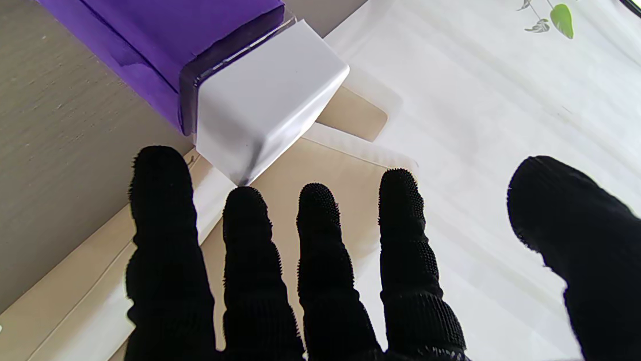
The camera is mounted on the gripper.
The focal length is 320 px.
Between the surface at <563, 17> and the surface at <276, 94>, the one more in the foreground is the surface at <276, 94>.
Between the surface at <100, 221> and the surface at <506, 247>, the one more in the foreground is the surface at <100, 221>.
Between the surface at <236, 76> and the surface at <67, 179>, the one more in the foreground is the surface at <236, 76>.
